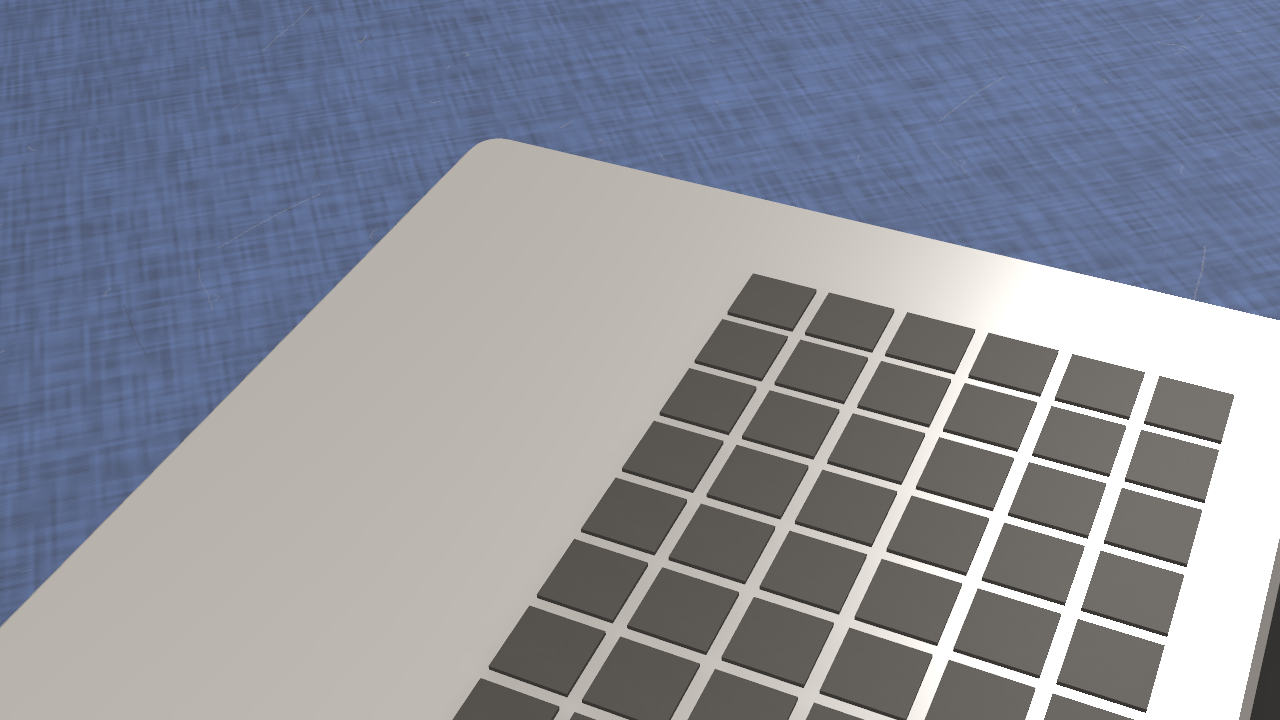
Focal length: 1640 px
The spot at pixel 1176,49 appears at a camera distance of 49 cm.
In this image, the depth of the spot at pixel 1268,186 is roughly 44 cm.
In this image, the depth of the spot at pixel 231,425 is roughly 35 cm.
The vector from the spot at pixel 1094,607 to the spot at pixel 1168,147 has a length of 19 cm.
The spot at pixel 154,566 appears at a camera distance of 32 cm.
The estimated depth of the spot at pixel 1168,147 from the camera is 45 cm.
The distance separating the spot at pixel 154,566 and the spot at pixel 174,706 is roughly 4 cm.
